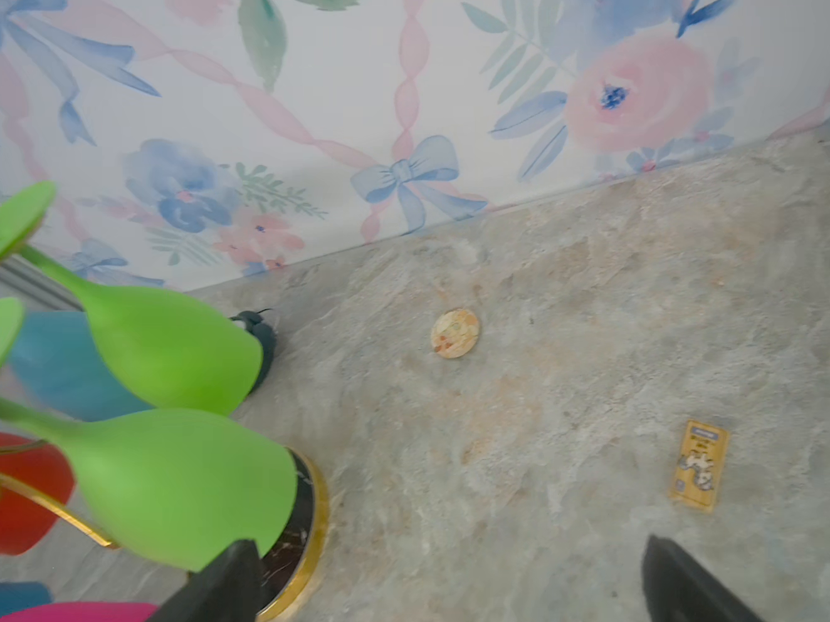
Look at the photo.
<question>Left/right offset of the small tan disc with respect to the end effector (m)?</question>
<answer>0.010 right</answer>
<question>what sideways move puts the gripper in line with the yellow tag (m)?</question>
<answer>0.193 right</answer>
<question>how far in front of the tool tip is the small tan disc, along the approach
I need it in m. Leave out the unit.</question>
<answer>0.351</answer>
<question>What is the remaining forward travel for the fingers to reach the yellow tag (m)? Leave out the unit.</question>
<answer>0.178</answer>
